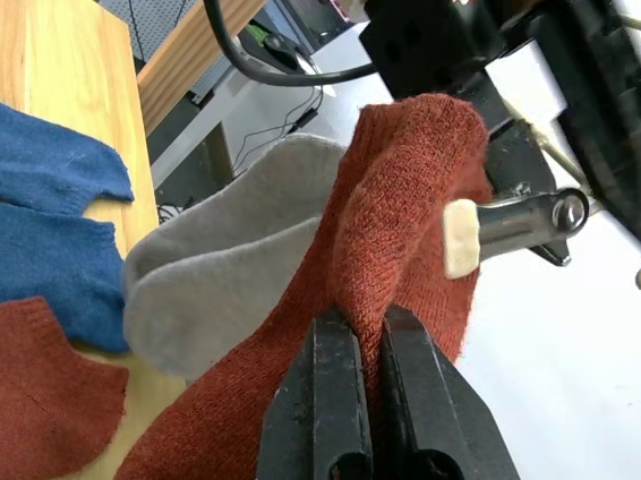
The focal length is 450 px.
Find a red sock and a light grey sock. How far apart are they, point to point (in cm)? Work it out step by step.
Red sock: at (41, 406), depth ≈ 22.6 cm
Light grey sock: at (210, 259), depth ≈ 22.6 cm
Offset across the image ≈ 11.5 cm
Depth offset = 22.6 - 22.6 = 0.0 cm
Distance = √(offset across the image² + depth offset²) = √(11.5² + 0.0²) = 11.5 cm
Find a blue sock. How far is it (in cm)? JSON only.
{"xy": [28, 161], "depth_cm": 28.6}
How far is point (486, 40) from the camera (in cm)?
12.5
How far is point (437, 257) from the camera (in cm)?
11.8
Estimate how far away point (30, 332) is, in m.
0.237
